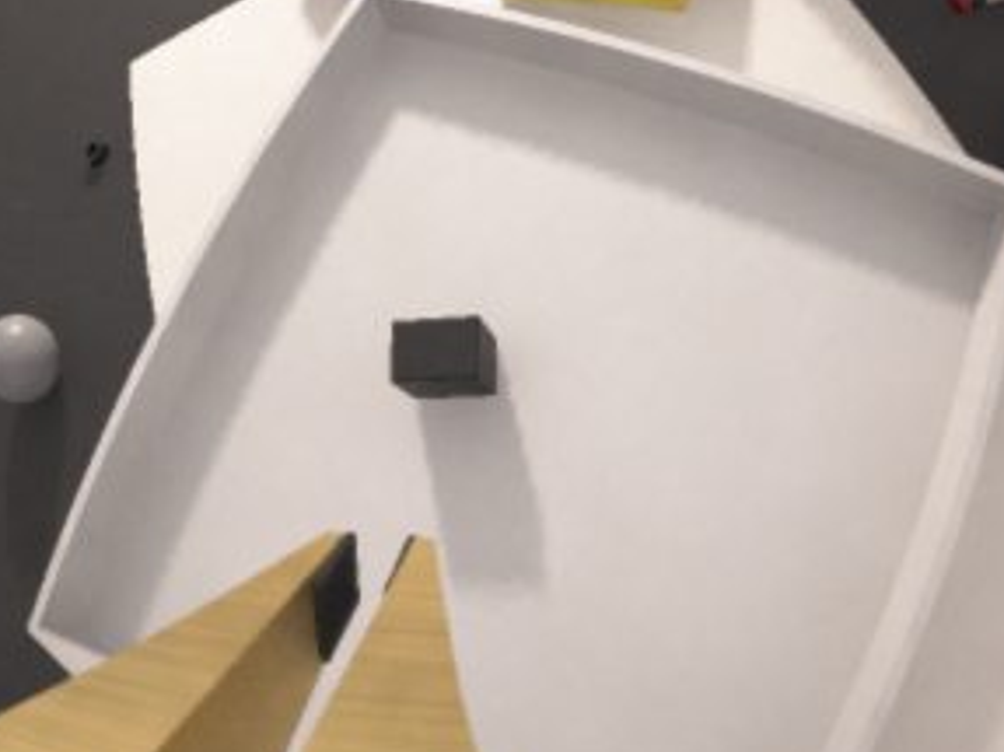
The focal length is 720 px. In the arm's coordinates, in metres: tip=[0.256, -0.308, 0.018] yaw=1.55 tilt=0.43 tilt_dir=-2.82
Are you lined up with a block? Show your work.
Block: pixel (442, 358)
Where the gripper would land: (506, 556)
Error right in the picture ≈ -0.016 m
Error up in the picture ≈ 0.062 m
Picture right, in the arm's axes = (cos(yaw), sin(yaw)) = (cos(1.55), sin(1.55)) = (0.021, 1.000)
Picture up, in the arm's axes = (-sin(yaw), cos(yaw)) = (-1.000, 0.021)
Move = error right · picture right + error up · picture up = -0.016 · (0.021, 1.000) + 0.062 · (-1.000, 0.021) = (-0.062, -0.015) m
Target = tip + move = (0.256, -0.308) + (-0.062, -0.015) = (0.194, -0.323) m
Length of the move = √((-0.062)² + (-0.015)²) = 0.064 m
Lined up (within 0.02 m)? 0.064 ≥ 0.02, so no
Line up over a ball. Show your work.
Ball: pixel (19, 358)
Where the gripper would land: (506, 556)
Error right in the picture ≈ -0.211 m
Error up in the picture ≈ 0.060 m
Picture right, in the arm's axes = (cos(yaw), sin(yaw)) = (cos(1.55), sin(1.55)) = (0.021, 1.000)
Picture up, in the arm's axes = (-sin(yaw), cos(yaw)) = (-1.000, 0.021)
Move = error right · picture right + error up · picture up = -0.211 · (0.021, 1.000) + 0.060 · (-1.000, 0.021) = (-0.064, -0.210) m
Target = tip + move = (0.256, -0.308) + (-0.064, -0.210) = (0.192, -0.518) m
Length of the move = √((-0.064)² + (-0.210)²) = 0.220 m
Lined up before the move (within 0.02 m)? 0.220 ≥ 0.02, so no
